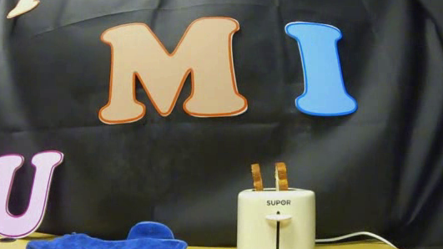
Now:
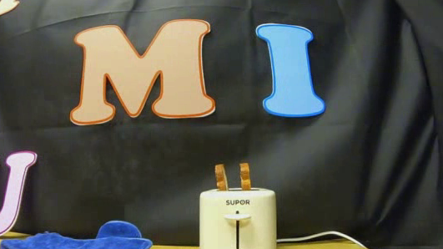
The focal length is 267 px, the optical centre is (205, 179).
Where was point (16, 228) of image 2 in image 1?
[42, 229]
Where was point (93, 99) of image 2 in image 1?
[122, 98]
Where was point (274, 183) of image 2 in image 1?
[308, 183]
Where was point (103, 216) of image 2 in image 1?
[133, 217]
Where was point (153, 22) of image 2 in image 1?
[181, 20]
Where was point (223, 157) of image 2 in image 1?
[256, 156]
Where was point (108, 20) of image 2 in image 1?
[134, 18]
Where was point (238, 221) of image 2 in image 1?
[278, 222]
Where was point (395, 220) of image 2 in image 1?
[425, 220]
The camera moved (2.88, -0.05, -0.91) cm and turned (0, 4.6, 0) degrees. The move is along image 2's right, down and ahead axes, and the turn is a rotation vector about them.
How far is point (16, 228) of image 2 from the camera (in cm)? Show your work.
Match in image 1: (42, 229)
Lens distortion: too large to triangulate
Estimated depth ≈ 68.6 cm
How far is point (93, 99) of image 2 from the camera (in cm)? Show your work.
Match in image 1: (122, 98)
Lens distortion: too large to triangulate
Estimated depth ≈ 64.7 cm
